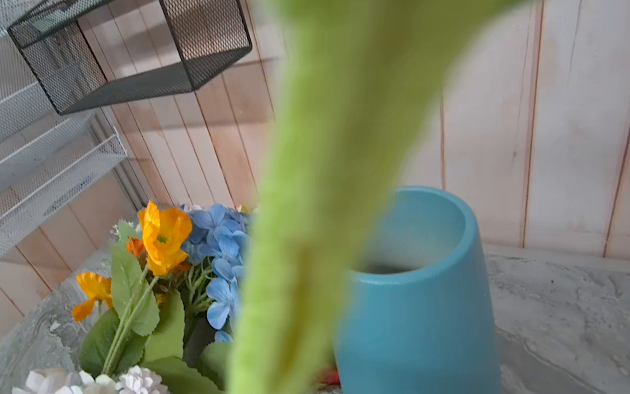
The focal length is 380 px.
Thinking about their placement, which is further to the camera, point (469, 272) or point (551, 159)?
point (551, 159)

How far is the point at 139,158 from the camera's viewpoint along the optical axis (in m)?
0.757

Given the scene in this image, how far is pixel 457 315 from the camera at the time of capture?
7.04 inches

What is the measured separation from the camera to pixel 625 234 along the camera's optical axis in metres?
0.448

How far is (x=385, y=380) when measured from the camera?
194 mm

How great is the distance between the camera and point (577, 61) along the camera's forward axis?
39.4cm

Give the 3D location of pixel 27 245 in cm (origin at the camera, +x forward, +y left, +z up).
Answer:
(61.5, 55.7, -8.6)

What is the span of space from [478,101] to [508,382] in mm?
248

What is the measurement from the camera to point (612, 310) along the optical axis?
38.9 centimetres

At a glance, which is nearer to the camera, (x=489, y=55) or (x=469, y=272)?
(x=469, y=272)

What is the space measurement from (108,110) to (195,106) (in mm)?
246

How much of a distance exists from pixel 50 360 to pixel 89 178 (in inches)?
11.97

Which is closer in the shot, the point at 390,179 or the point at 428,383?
the point at 390,179

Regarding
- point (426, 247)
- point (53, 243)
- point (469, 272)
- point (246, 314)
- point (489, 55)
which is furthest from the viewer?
point (53, 243)

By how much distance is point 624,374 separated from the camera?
1.126 ft

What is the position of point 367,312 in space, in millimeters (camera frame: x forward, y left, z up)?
(178, -22, -50)

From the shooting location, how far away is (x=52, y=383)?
0.267 m

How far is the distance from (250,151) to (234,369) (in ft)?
1.822

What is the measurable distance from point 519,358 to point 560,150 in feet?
0.620

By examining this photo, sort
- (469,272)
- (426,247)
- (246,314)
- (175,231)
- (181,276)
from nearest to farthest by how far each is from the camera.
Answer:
(246,314) → (469,272) → (426,247) → (175,231) → (181,276)

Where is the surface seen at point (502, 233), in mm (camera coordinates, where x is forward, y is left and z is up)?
(499, -204, -44)

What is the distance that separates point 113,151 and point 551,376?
26.52 inches

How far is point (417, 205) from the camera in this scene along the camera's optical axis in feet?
0.708
